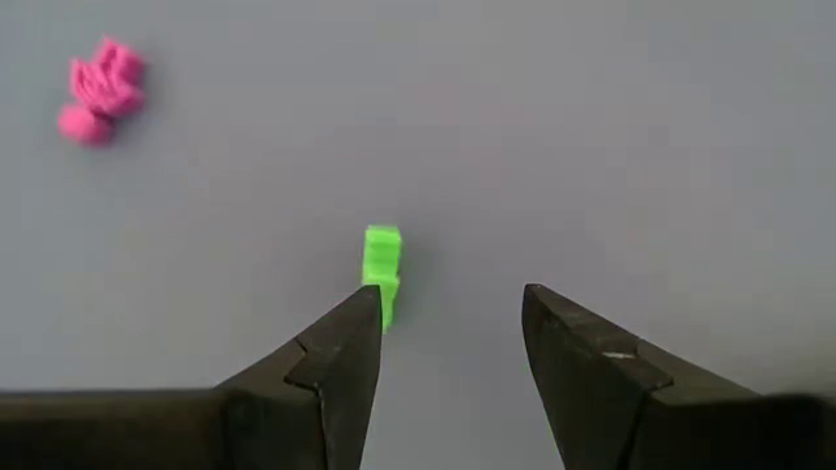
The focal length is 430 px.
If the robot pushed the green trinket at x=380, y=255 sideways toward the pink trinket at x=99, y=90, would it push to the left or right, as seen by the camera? Left
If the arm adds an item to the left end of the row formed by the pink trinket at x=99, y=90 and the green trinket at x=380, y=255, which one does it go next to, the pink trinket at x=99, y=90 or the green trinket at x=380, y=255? The pink trinket
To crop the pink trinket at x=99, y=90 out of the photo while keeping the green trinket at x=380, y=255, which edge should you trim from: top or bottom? Top
